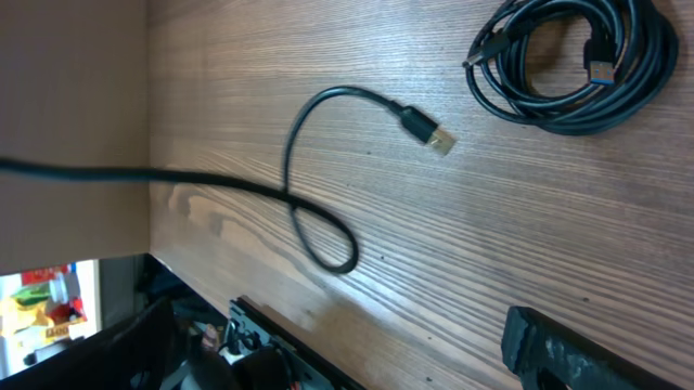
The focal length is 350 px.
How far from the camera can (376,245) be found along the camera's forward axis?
1.251ft

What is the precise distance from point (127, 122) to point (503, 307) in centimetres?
80.4

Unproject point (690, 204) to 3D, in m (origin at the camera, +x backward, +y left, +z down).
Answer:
(-0.214, -0.213, 0.006)

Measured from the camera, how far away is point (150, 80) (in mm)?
758

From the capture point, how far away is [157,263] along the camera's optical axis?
2.022 meters

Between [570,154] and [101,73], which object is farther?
[101,73]

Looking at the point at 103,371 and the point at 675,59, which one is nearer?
the point at 103,371

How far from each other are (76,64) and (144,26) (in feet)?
0.522

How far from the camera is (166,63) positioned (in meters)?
0.697

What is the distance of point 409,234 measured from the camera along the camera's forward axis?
0.352m

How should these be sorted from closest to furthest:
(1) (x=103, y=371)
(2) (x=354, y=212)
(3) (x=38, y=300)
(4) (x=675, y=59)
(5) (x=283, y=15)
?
(1) (x=103, y=371) → (4) (x=675, y=59) → (2) (x=354, y=212) → (5) (x=283, y=15) → (3) (x=38, y=300)

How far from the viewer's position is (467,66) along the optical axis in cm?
24.5

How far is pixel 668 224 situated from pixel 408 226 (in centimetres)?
19.4

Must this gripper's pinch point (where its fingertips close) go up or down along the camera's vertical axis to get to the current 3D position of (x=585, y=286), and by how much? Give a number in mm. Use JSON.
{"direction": "down", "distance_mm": 33}

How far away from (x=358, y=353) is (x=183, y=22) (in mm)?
628

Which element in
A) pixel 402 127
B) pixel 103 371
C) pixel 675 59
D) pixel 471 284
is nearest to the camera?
pixel 103 371

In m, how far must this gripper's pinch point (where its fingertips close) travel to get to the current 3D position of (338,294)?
0.343

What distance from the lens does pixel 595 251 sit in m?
0.249

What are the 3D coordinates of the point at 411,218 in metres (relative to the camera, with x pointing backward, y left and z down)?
(-0.350, -0.068, 0.024)

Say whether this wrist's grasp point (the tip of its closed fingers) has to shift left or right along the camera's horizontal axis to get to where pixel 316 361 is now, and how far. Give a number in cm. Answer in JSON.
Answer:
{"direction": "left", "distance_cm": 3.5}

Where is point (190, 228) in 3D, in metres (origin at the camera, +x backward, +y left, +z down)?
(-0.689, 0.301, 0.066)

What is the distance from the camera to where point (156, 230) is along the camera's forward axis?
811 mm

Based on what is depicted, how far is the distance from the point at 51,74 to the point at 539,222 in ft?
2.747

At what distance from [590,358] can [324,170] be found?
14.54 inches

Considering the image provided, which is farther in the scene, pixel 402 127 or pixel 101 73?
pixel 101 73

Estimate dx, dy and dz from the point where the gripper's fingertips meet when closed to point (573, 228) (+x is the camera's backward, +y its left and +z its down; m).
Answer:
(-0.162, -0.169, -0.010)

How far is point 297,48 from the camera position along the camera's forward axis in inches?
17.28
